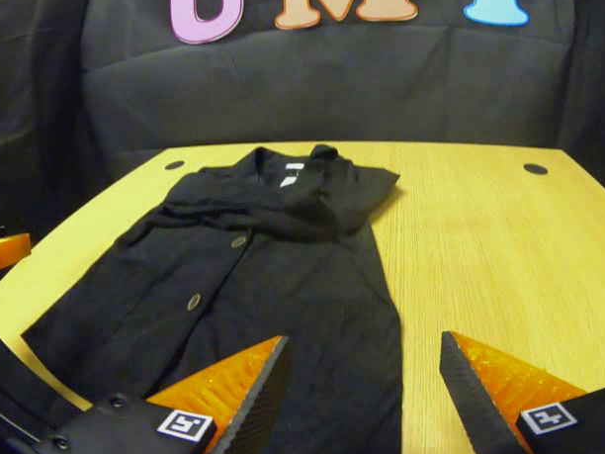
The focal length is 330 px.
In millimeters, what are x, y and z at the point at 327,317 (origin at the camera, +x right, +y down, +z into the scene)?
(24, 103, 318)

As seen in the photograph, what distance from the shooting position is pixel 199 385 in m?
0.103

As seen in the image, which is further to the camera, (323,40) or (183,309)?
(323,40)

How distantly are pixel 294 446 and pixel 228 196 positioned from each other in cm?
43.7

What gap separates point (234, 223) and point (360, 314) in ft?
0.824

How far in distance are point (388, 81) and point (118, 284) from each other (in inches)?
29.88

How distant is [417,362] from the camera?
0.254 meters

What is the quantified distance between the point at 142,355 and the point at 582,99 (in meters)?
1.090

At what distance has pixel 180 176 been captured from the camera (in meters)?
0.737

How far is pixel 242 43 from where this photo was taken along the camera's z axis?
0.754m

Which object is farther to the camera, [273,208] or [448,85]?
[448,85]

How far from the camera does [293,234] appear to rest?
443 mm

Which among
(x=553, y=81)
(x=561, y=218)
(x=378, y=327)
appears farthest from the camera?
(x=553, y=81)

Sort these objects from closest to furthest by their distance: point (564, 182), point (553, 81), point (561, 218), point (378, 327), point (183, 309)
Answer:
1. point (378, 327)
2. point (183, 309)
3. point (561, 218)
4. point (564, 182)
5. point (553, 81)

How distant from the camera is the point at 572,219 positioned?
1.319 feet

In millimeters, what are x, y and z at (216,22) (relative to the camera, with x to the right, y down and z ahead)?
(-278, -653, 733)

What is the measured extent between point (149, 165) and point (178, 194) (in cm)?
37.2

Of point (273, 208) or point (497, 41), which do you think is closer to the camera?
point (273, 208)

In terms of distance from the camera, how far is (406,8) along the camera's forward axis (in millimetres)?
598

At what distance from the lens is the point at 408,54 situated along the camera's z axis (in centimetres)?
67.0

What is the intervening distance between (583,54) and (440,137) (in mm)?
516

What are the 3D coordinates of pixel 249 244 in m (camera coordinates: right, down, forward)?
(-0.072, 0.026, 0.438)

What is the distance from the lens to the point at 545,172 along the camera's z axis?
553 mm
